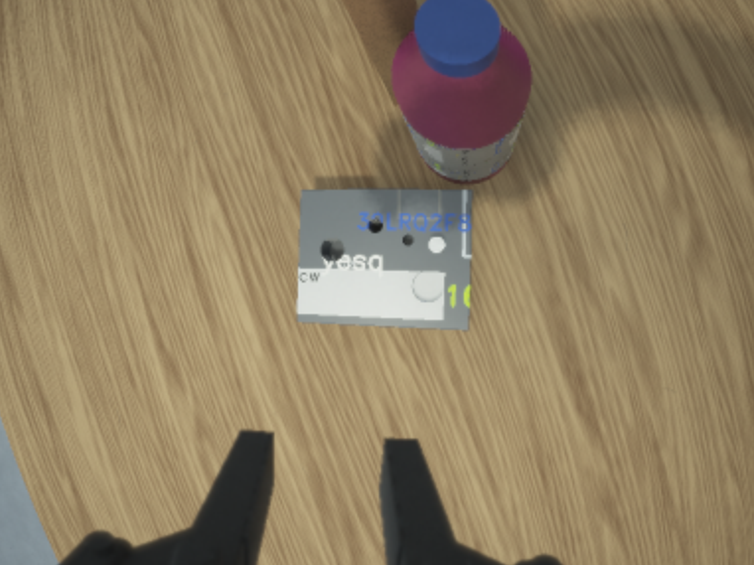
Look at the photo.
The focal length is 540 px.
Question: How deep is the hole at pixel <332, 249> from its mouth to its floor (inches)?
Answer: 0.8 inches

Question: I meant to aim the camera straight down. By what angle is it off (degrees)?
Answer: 10°

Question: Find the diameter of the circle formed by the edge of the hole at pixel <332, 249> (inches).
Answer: 0.5 inches

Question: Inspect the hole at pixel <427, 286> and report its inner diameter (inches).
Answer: 0.7 inches

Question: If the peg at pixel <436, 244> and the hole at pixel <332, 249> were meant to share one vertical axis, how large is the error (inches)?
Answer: 2.3 inches

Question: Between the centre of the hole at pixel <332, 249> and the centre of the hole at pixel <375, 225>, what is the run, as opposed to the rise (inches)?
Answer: 1.1 inches

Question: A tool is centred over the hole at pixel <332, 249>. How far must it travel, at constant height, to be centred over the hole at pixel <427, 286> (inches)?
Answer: 2.3 inches

